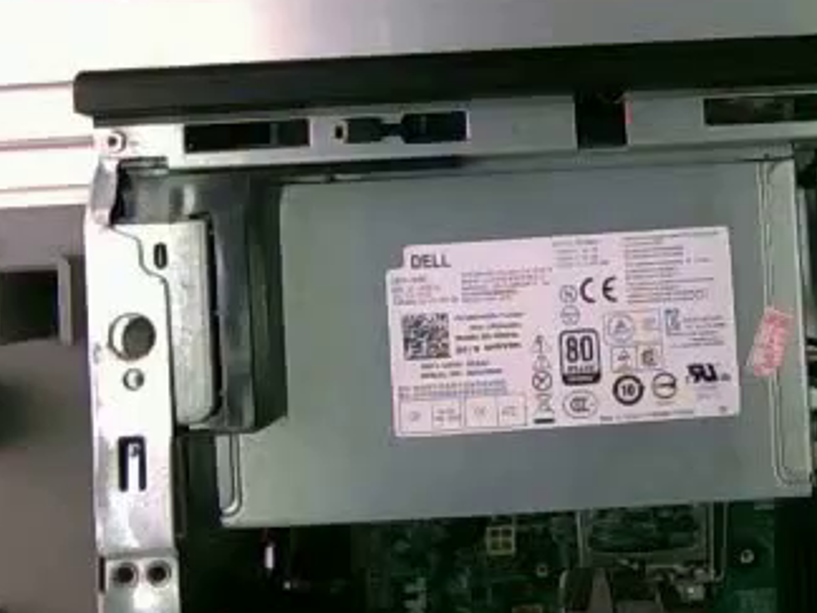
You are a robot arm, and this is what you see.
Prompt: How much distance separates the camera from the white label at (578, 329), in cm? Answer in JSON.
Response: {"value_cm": 22.3}

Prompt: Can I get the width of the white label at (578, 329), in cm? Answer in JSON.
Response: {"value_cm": 4.2}

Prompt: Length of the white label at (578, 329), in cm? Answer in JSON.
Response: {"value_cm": 7.7}

